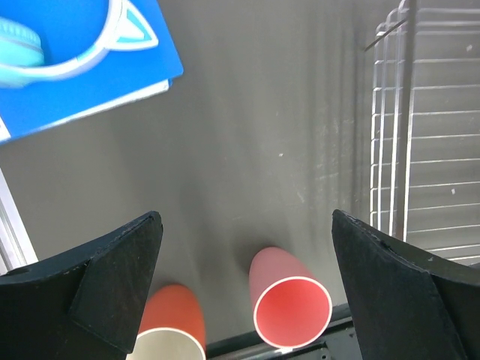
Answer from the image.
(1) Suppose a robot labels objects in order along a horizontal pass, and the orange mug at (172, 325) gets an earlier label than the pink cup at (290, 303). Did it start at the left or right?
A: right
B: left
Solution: B
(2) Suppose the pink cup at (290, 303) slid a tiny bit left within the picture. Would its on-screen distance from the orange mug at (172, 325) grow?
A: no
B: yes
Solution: A
